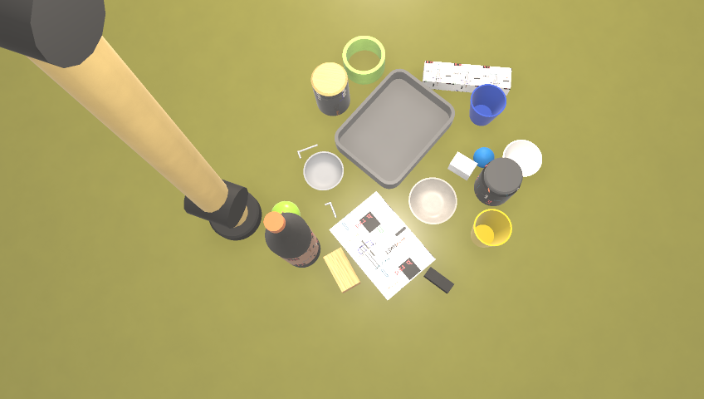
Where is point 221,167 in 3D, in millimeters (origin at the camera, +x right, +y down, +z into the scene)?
(-282, -69, 1103)

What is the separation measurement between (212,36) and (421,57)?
48.3 cm

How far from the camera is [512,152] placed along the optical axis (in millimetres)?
1075

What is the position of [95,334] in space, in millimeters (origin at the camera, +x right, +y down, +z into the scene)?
(-518, 273, 1033)

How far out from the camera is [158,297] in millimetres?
1045

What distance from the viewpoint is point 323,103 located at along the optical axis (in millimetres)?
1058

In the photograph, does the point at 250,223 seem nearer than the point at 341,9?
Yes

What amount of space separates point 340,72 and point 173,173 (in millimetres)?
442

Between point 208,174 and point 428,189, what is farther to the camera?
point 428,189

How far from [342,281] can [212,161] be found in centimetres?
38.8

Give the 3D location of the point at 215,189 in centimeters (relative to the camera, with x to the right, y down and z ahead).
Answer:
(-22.3, -1.6, 83.5)

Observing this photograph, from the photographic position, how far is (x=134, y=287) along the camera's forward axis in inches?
41.40

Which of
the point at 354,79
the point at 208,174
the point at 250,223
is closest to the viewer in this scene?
the point at 208,174

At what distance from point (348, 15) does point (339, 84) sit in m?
0.25

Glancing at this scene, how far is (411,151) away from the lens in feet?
3.57

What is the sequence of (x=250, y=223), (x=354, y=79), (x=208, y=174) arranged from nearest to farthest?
(x=208, y=174) < (x=250, y=223) < (x=354, y=79)

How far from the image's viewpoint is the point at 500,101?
105.1cm

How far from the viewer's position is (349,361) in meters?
1.00

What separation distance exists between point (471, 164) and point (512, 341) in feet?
1.17

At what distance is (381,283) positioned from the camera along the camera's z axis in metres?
1.01

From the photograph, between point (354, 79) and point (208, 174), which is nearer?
point (208, 174)

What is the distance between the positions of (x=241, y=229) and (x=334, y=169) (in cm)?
23.0

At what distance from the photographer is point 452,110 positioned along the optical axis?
1.07 meters
